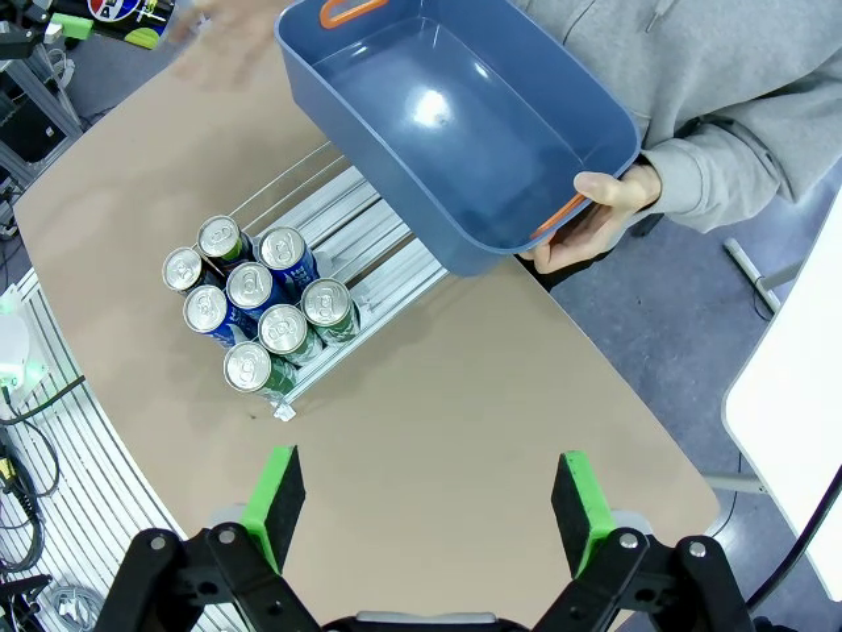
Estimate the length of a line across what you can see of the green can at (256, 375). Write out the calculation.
True size ≈ 4.5 cm
Edge pixels: (246, 392), (270, 355)
Size in pixels = √((270 − 246)² + (392 − 355)²) = 44 px
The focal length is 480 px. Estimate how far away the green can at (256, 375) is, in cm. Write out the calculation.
Distance = focal length × true size ÷ size in pixels = 480 × 4.5 ÷ 44 = 49.1 cm
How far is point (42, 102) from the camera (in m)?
1.163
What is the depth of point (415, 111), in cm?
44.1
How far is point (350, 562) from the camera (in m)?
0.557
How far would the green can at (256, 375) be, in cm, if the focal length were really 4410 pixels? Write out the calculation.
Distance = focal length × true size ÷ size in pixels = 4410 × 4.5 ÷ 44 = 451.0 cm
